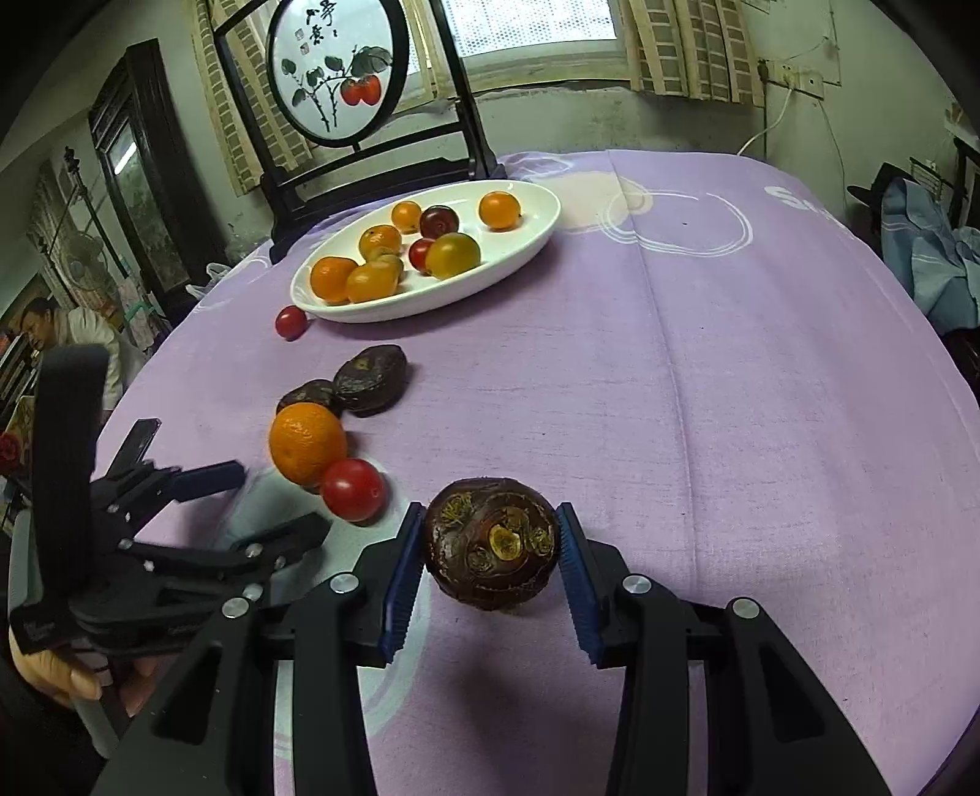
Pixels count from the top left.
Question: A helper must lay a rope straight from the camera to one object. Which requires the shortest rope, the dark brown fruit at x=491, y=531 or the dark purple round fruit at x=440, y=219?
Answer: the dark brown fruit

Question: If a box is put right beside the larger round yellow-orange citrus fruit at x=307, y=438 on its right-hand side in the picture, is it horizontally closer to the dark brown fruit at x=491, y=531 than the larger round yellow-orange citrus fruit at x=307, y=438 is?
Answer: yes

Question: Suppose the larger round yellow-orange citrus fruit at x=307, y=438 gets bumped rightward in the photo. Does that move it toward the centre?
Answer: yes

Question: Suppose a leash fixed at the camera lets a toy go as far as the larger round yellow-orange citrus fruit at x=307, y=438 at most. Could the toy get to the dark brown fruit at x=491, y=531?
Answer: yes

